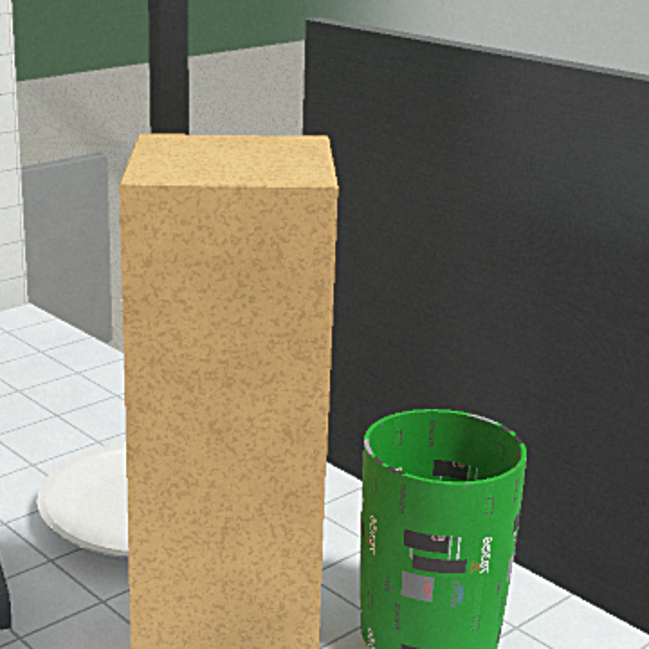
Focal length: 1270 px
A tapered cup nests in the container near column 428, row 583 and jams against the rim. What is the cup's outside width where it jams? Around 7.4 centimeters.
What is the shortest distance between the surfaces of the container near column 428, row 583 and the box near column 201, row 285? Around 2.2 centimeters.
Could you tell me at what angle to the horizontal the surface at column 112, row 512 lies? Around 0°.
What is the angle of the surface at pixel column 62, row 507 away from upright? Around 65°.
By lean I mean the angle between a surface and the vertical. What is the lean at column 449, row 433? Around 0°.
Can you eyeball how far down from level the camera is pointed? Around 22°.
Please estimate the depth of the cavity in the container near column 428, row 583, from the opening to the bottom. Around 10.3 centimeters.
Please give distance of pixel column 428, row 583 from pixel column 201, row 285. Around 19.6 centimeters.
